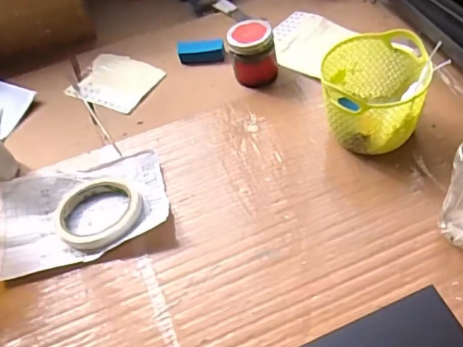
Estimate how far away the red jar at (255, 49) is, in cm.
71.6
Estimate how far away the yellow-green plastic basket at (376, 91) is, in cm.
62.1
